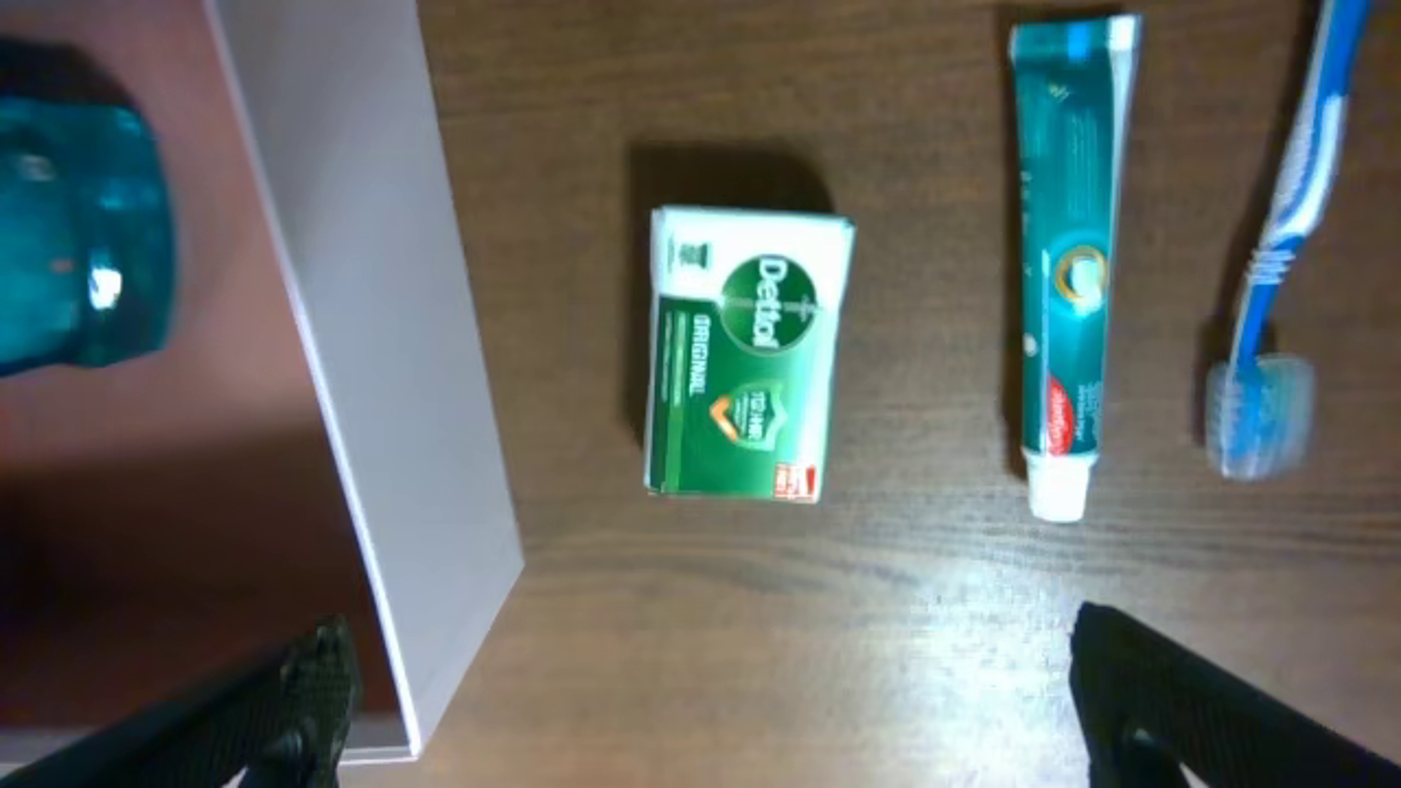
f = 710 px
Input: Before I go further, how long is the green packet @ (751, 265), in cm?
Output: 8.5
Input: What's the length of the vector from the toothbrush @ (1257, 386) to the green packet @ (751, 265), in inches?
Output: 6.2
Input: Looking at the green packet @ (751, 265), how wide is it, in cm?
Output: 5.2
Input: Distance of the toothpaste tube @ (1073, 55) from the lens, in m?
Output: 0.195
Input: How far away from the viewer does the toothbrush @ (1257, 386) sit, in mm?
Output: 213
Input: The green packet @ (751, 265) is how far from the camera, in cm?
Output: 19.8
